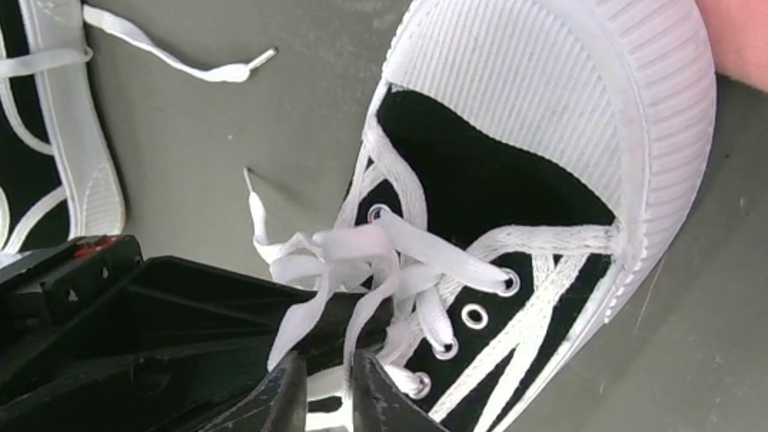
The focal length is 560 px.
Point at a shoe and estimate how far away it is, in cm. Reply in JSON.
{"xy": [539, 126], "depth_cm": 14.1}
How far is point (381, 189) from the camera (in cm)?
17.1
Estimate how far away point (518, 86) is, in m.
0.140
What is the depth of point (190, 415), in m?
0.136
